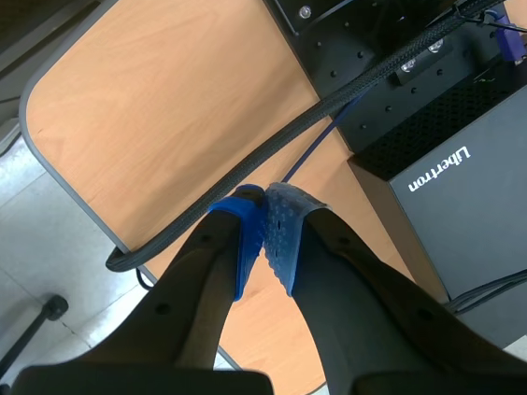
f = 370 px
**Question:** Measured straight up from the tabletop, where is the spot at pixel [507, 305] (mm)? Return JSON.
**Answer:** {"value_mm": 84}

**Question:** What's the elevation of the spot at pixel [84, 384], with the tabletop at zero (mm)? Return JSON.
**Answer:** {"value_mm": 307}

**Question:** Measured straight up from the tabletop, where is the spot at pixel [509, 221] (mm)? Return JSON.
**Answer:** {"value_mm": 83}

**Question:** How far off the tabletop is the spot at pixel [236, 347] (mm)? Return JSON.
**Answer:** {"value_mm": 0}

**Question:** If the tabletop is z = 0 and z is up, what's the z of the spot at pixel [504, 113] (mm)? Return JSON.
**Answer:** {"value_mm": 80}

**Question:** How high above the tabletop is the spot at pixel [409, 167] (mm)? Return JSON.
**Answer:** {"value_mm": 77}

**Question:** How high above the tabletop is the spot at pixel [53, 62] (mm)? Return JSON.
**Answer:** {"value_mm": 0}

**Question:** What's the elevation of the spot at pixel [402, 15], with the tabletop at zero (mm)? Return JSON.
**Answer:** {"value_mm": 56}

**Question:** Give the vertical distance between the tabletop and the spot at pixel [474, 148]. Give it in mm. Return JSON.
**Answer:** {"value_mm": 80}

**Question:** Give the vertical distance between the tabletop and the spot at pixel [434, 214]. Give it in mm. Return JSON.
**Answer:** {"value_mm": 80}

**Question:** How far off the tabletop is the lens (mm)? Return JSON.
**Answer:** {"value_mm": 344}

